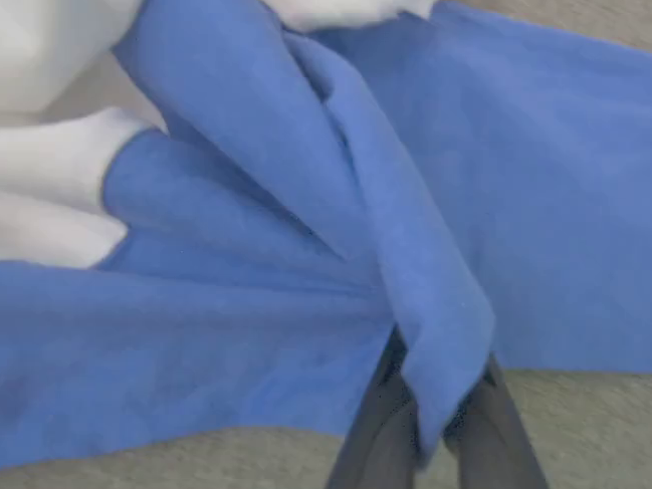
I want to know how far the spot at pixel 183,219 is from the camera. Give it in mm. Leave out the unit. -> 126
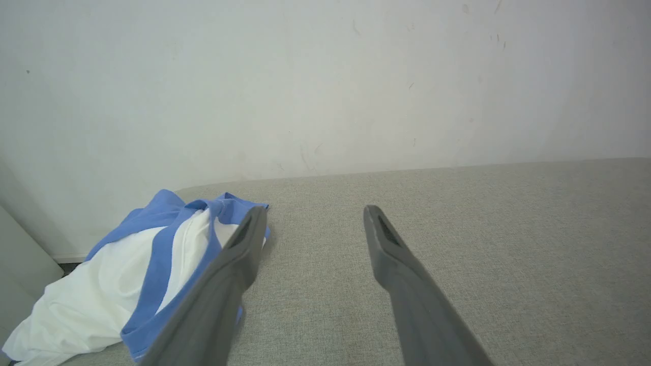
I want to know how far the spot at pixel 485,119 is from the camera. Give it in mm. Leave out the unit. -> 559
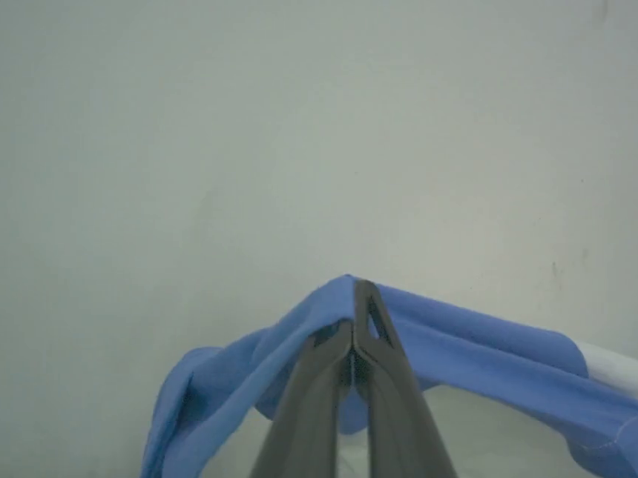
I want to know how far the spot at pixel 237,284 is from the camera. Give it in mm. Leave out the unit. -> 235
